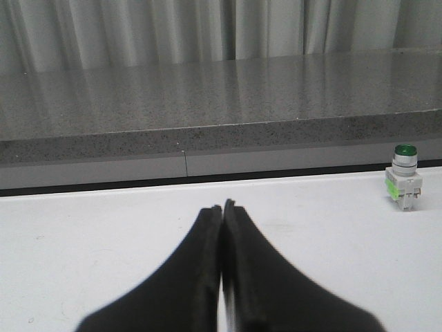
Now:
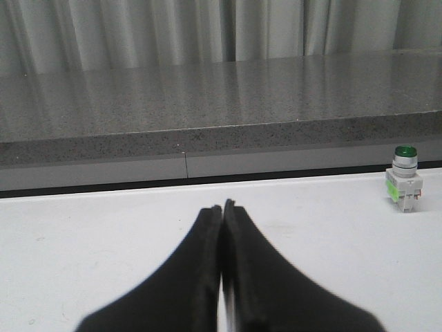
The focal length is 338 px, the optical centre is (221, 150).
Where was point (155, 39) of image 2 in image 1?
[154, 38]
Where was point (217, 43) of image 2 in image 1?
[217, 42]
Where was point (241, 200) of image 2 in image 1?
[241, 199]
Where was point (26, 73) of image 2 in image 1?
[26, 72]
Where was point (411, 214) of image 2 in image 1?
[411, 212]
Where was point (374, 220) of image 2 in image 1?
[374, 219]
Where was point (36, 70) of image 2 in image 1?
[35, 69]
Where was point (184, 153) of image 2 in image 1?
[183, 151]
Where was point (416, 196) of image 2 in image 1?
[415, 194]
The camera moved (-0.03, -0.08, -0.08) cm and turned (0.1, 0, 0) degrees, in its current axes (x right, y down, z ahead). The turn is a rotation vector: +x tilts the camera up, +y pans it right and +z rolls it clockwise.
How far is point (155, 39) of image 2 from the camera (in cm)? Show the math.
Match in image 1: (154, 38)
Lens distortion: small
With the camera's turn undone = (154, 38) rotated by (-0.1, 0, 0) degrees = (154, 39)
Shift in x = 154 − 155 = -1 px, too small to triangulate
Depth by eye ≈ 110.3 cm
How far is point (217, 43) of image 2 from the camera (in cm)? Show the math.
Match in image 1: (217, 42)
Lens distortion: small
With the camera's turn undone = (217, 42) rotated by (-0.1, 0, 0) degrees = (217, 43)
Shift in x = 217 − 217 = 0 px, too small to triangulate
Depth by eye ≈ 107.1 cm
